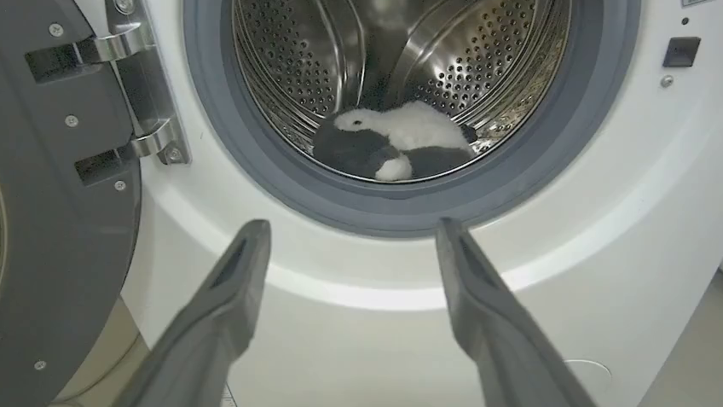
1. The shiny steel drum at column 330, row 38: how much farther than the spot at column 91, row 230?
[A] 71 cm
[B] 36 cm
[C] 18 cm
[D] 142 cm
[B]
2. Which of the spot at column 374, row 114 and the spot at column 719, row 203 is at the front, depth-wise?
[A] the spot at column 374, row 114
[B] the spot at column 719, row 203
[B]
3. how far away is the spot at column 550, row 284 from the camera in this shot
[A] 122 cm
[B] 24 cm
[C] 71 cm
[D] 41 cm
[D]
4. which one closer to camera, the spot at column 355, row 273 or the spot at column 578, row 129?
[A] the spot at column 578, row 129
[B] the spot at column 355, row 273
[A]
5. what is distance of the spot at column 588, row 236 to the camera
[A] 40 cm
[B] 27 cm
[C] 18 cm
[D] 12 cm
[A]
